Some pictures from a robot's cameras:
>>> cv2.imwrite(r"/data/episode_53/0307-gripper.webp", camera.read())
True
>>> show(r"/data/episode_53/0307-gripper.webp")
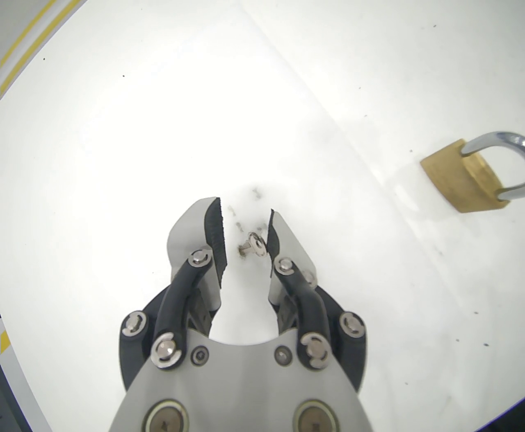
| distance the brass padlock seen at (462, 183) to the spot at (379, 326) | 4.1 in. |
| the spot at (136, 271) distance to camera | 6.5 in. |
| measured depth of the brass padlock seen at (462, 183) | 4.2 in. |
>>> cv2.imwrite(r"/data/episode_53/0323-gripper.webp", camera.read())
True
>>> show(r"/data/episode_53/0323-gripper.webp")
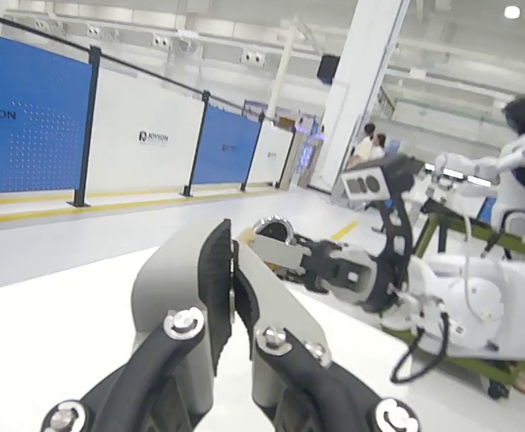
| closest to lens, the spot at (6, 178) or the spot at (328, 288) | The spot at (328, 288). |
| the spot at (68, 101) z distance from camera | 88.8 in. |
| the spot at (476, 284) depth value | 14.0 in. |
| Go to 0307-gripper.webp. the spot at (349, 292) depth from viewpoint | 5.3 in. |
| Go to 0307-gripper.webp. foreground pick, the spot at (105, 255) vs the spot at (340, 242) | The spot at (340, 242). |
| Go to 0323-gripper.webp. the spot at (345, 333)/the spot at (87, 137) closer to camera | The spot at (345, 333). |
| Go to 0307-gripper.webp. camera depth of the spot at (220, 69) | 6.5 in. |
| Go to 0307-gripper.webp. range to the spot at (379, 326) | 5.1 in. |
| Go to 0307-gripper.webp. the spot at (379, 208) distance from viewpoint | 5.2 in. |
